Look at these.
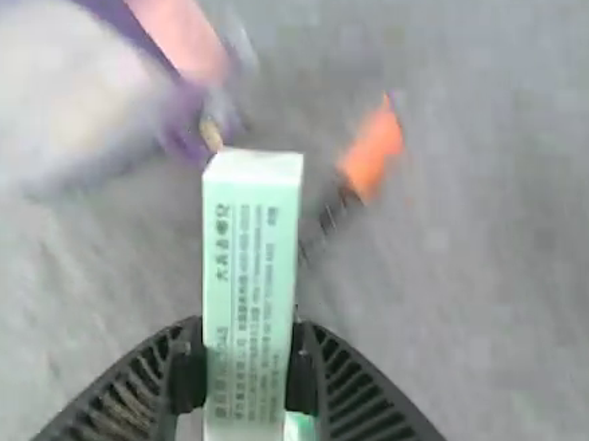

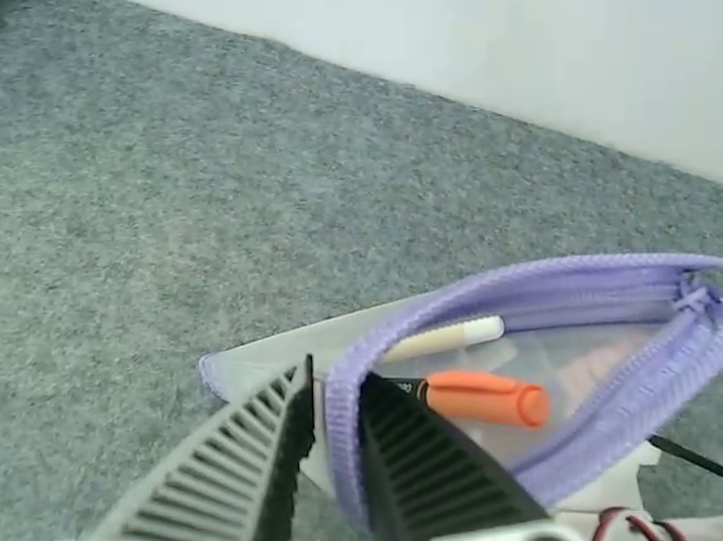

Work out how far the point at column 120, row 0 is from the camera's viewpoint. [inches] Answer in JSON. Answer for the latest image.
{"answer_in": 16.3}
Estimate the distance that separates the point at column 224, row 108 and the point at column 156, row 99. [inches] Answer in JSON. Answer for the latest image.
{"answer_in": 1.7}
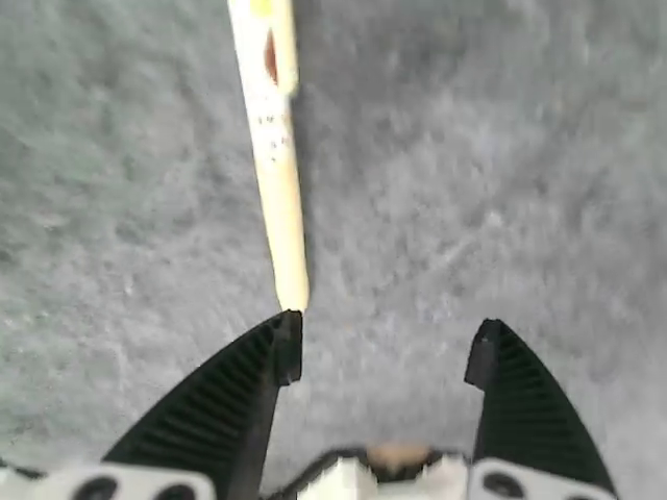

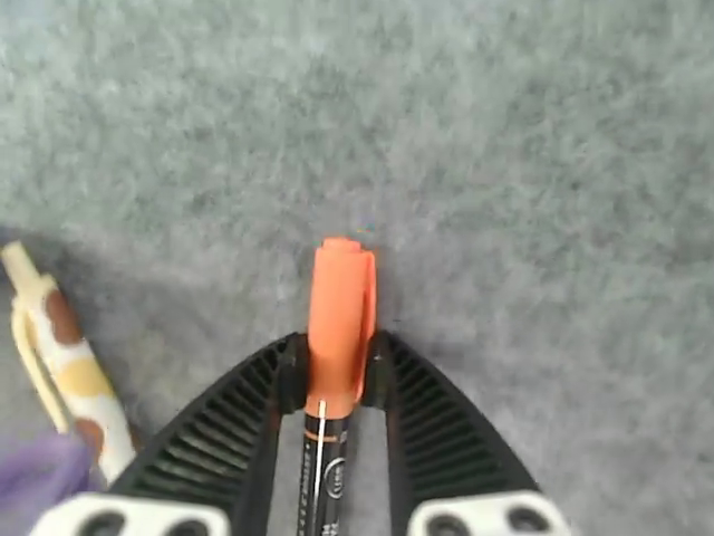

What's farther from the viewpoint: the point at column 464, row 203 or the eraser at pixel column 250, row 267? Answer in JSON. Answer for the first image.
{"answer": "point at column 464, row 203"}
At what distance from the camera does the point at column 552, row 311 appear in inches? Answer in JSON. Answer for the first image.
{"answer_in": 11.1}
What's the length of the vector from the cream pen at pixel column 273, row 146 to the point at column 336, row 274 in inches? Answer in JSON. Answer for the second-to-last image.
{"answer_in": 2.1}
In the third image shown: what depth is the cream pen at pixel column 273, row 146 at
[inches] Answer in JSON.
{"answer_in": 4.9}
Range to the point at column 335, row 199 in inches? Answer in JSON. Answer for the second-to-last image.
{"answer_in": 5.6}
